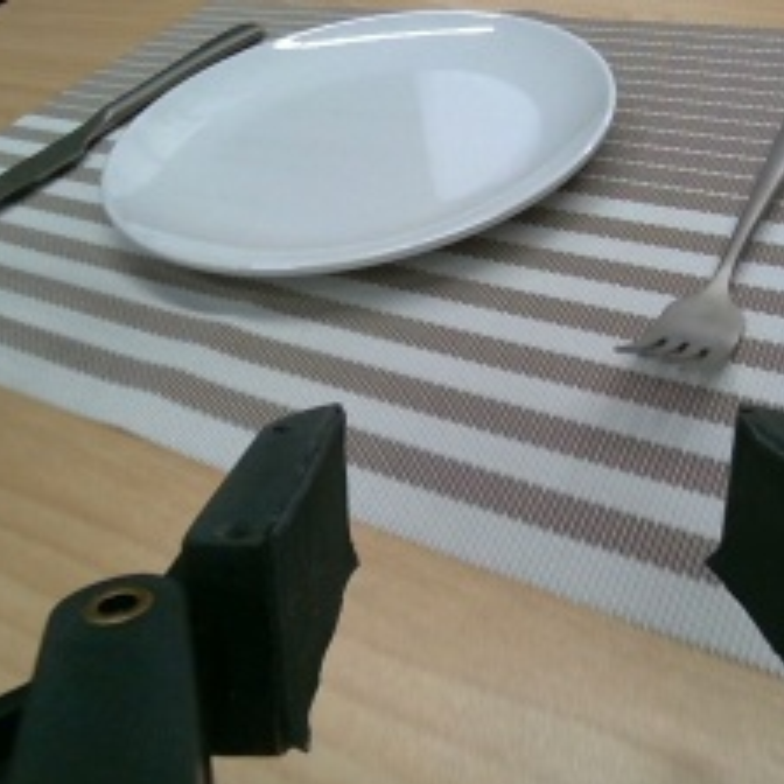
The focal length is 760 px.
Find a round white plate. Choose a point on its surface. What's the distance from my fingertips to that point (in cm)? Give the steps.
Where the fingertips would meet: at (531, 463), depth: about 11.2 cm
Round white plate: at (362, 141), depth: about 31.1 cm
Forward = object depth - fingertip depth = 31.1 - 11.2 = 19.9 cm
Right of the fingertips: about -5.3 cm
Down from the fingertips: about -12.0 cm
Total distance = sqrt(forward^2 + right^2 + down^2) = sqrt(19.9^2 + (-5.3)^2 + (-12.0)^2) = 23.8 cm
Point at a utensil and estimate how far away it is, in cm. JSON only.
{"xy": [61, 152], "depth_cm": 34.4}
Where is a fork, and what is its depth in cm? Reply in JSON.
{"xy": [698, 330], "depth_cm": 21.2}
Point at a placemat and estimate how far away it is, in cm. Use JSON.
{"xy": [540, 446], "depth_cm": 19.6}
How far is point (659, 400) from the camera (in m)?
0.20
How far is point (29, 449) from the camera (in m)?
0.22
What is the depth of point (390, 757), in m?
0.15
